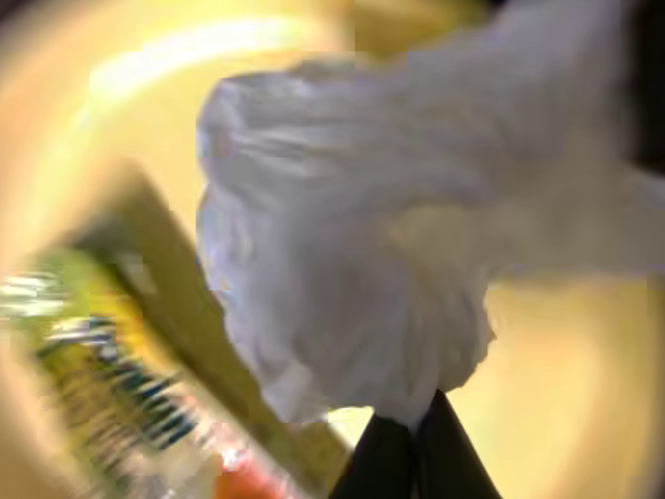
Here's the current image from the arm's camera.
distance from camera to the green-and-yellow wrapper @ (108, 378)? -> 151 millimeters
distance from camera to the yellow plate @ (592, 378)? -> 125 millimeters
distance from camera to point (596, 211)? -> 118 millimeters
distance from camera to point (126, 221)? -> 151 millimeters
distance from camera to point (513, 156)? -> 114 millimeters
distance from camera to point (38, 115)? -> 141 millimeters
